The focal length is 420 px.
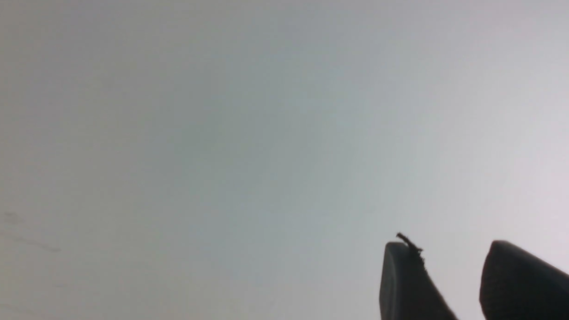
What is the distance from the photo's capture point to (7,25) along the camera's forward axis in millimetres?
421

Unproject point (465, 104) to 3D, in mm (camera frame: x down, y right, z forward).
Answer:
(-69, 226, 524)

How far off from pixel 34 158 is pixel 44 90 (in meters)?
0.07

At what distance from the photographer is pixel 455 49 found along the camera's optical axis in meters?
0.51

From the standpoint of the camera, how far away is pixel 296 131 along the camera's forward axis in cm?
48.8

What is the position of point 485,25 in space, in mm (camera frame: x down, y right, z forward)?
(-165, 246, 515)

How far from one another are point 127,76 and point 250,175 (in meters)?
0.17

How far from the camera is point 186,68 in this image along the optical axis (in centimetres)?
45.7

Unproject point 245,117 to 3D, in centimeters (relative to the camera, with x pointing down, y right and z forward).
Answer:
(-4.8, -4.4, 47.6)

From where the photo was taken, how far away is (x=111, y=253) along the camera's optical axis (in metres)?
0.47

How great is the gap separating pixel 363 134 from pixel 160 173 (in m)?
0.24

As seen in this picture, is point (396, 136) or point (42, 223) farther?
point (396, 136)

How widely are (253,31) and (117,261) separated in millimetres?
300

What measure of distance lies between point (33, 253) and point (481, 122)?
0.55 metres

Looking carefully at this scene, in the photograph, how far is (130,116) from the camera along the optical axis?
0.45 metres

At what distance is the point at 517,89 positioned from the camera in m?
0.53

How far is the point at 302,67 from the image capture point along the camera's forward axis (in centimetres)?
48.0

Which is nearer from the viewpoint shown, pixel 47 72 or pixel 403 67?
pixel 47 72

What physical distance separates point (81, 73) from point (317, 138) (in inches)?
10.40

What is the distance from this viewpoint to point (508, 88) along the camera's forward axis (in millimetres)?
531
